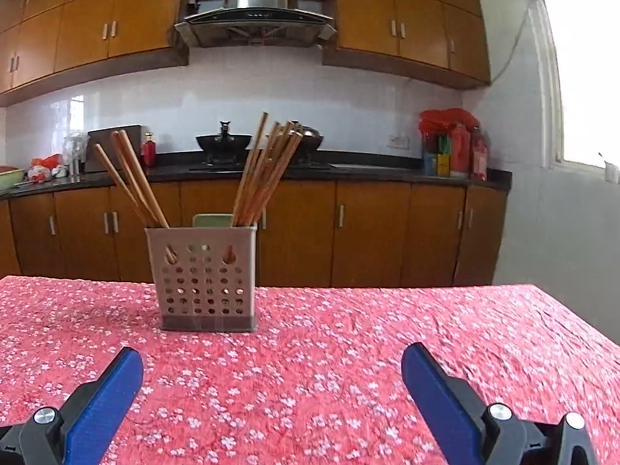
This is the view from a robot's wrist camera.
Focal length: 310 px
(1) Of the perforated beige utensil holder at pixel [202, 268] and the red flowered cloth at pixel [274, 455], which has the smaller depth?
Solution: red flowered cloth
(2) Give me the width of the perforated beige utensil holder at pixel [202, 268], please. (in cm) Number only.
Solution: 12.8
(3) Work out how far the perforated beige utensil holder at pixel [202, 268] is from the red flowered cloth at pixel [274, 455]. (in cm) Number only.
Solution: 22.9
